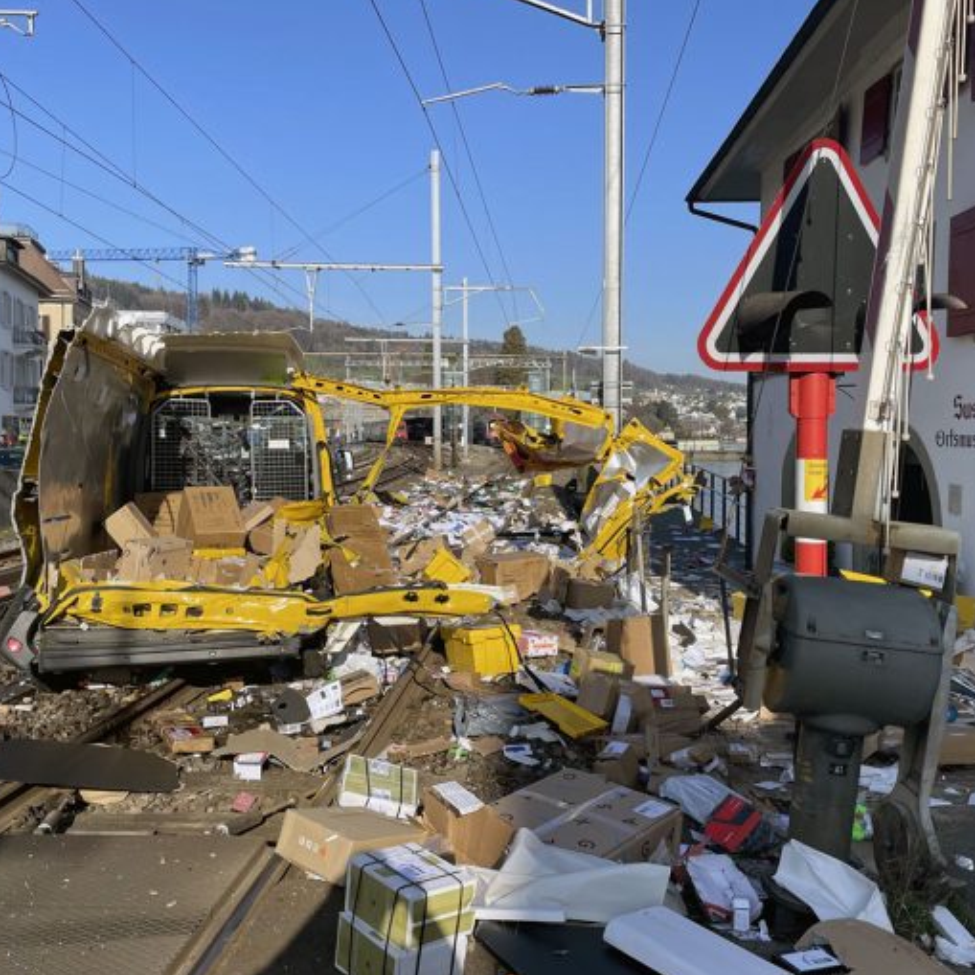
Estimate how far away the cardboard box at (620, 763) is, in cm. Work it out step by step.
Endpoints: (618, 739), (618, 784)
Real size ≈ 23.0 cm
Size in pixels = 784 − 739 = 45 px
Focal length ≈ 1020 px
Distance from the camera = focal length × real size / size in pixels = 1020 × 23.0 / 45 = 521.3 cm
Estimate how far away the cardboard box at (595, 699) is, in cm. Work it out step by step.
Endpoints: (599, 672), (599, 717)
Real size ≈ 28.5 cm
Size in pixels = 717 − 672 = 45 px
Distance from the camera = focal length × real size / size in pixels = 1020 × 28.5 / 45 = 646.0 cm
